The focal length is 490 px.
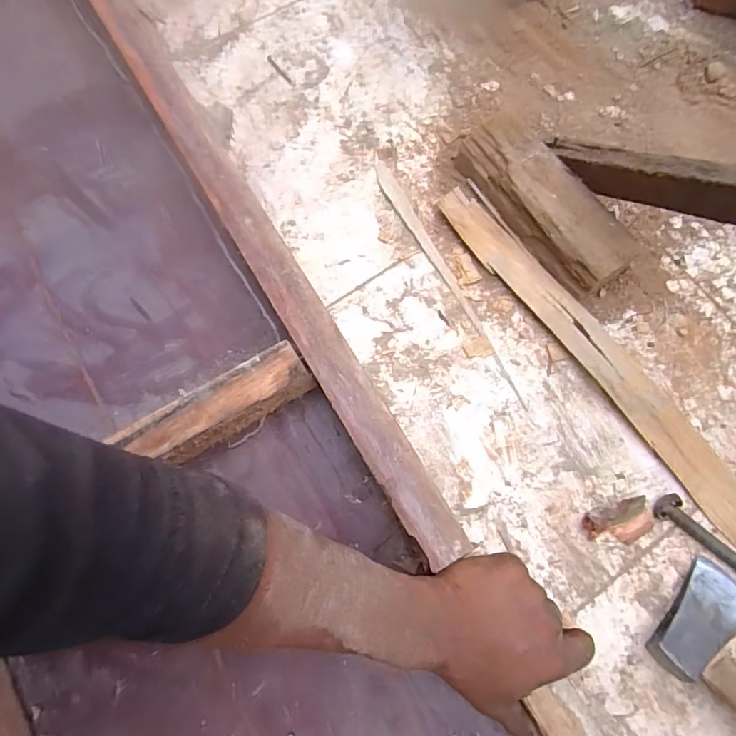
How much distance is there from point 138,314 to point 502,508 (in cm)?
41.2

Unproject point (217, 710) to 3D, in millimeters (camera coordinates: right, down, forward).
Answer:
(-121, 276, 394)

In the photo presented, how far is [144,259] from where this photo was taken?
0.499 m

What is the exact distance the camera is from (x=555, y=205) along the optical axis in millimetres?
535

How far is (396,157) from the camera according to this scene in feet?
1.981

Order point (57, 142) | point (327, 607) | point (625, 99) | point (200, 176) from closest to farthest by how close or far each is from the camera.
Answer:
point (327, 607) → point (200, 176) → point (57, 142) → point (625, 99)

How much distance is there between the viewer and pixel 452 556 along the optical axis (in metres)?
0.361

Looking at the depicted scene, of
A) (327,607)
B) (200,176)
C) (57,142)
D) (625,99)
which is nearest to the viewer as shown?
(327,607)

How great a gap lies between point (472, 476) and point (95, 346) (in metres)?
0.399

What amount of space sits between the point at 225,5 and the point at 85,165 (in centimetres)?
32.7

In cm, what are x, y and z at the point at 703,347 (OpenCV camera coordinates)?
(37.6, -2.3, 54.9)

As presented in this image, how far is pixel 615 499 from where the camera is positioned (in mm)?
499

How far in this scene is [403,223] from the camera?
22.86 inches

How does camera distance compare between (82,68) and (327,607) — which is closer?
(327,607)

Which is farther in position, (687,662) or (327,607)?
(687,662)

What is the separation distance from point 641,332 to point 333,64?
0.510m

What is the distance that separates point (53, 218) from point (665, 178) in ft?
2.115

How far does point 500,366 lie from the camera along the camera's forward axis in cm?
53.6

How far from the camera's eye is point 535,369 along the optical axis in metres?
0.536

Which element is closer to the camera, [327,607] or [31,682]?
[327,607]

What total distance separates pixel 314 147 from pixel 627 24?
46.4 centimetres

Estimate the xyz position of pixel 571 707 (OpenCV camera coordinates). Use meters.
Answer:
(0.142, 0.237, 0.342)

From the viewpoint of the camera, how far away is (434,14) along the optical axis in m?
0.651
